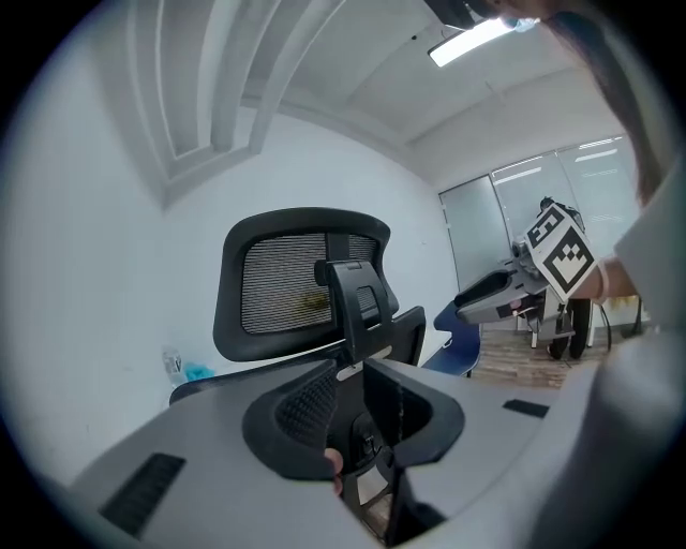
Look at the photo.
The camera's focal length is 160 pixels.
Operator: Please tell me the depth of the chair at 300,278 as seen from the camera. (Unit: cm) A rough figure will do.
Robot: About 20 centimeters
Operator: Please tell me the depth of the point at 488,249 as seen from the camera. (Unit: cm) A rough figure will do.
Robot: About 178 centimeters
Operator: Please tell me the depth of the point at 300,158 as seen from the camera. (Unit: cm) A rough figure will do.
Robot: About 95 centimeters
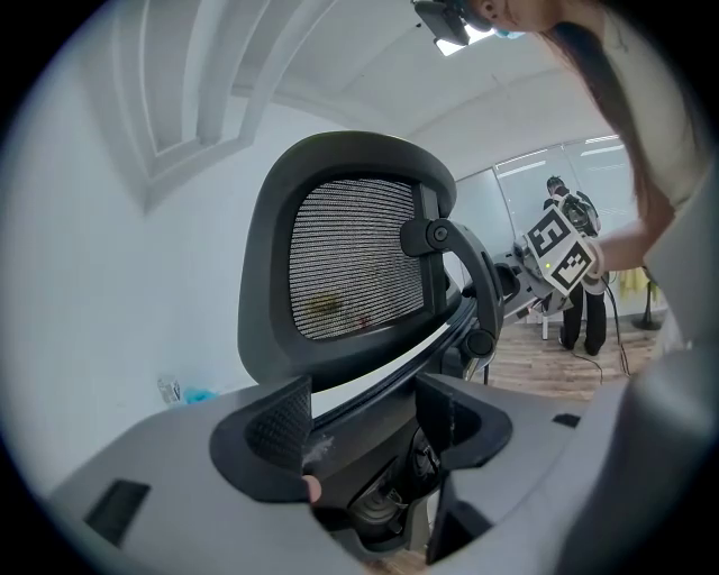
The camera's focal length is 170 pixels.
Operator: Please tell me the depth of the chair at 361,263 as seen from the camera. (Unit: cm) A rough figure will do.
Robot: About 12 centimeters
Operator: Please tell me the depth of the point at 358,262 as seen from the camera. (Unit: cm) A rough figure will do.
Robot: About 11 centimeters
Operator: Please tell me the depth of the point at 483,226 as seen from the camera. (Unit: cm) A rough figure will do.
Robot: About 196 centimeters
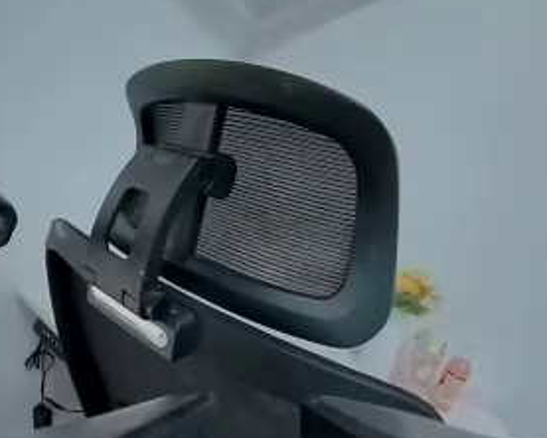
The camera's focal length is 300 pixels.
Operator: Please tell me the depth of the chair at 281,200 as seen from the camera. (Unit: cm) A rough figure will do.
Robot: About 22 centimeters
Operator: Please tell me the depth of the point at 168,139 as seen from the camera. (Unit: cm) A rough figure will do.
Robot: About 24 centimeters
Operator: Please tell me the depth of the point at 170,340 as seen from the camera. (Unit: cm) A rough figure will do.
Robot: About 18 centimeters
